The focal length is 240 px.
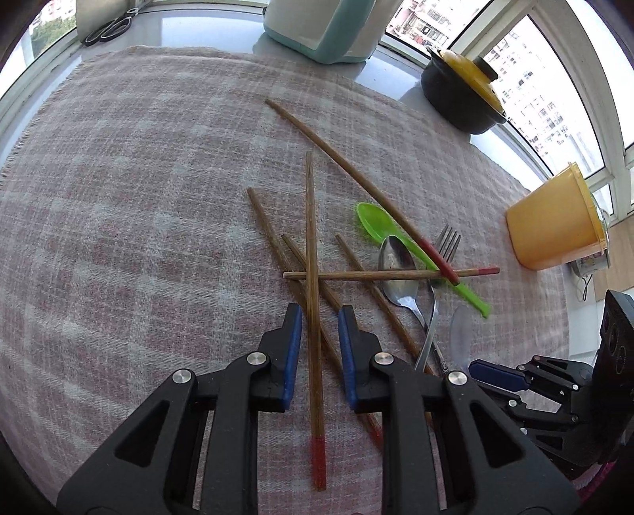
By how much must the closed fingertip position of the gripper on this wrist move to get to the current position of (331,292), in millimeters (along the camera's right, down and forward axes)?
(8, -9, 16)

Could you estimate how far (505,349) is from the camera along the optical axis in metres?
0.194

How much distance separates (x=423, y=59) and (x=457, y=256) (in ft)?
1.485

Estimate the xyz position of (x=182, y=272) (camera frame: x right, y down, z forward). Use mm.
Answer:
(-75, 12, 121)

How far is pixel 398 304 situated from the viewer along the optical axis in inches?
6.35

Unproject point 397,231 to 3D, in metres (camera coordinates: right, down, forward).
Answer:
(0.059, -0.013, 0.173)

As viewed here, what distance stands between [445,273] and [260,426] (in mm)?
163

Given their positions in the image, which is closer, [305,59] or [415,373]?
[415,373]

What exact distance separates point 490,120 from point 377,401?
1.342 ft

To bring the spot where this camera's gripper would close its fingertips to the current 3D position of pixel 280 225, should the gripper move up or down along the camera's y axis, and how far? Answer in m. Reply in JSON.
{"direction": "up", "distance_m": 0.050}

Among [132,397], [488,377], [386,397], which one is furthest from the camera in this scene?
[488,377]

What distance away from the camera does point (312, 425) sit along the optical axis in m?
0.115

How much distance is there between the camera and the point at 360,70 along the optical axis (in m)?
0.268

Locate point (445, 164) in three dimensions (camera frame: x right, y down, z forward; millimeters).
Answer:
(151, -101, 248)

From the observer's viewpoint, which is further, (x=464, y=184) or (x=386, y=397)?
(x=464, y=184)

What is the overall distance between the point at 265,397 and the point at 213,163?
14.5 cm

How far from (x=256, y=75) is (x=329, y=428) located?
11.81 inches

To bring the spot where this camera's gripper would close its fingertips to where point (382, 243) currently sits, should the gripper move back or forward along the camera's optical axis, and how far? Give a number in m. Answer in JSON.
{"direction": "forward", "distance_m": 0.030}

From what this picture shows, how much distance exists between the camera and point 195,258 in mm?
126

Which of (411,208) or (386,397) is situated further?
(411,208)

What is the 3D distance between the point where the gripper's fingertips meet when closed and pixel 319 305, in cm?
1.3

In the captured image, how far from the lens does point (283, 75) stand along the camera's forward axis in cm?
20.5

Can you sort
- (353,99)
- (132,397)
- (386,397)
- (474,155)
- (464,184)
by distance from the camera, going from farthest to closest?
(474,155), (464,184), (353,99), (132,397), (386,397)

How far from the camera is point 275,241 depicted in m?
0.144

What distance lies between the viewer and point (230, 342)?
0.389ft

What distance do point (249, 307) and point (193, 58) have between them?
262 mm

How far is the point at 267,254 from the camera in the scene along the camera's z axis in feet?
0.465
